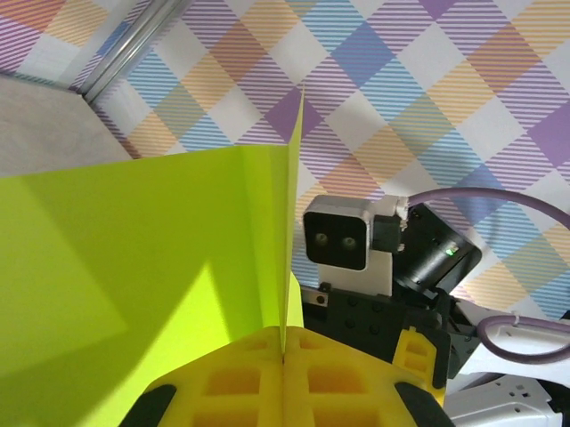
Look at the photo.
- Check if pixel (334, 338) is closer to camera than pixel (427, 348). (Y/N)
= N
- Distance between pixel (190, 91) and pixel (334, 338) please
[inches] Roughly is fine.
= 26
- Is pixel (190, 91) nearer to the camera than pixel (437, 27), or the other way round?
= pixel (437, 27)
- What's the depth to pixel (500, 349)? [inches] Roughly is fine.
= 13
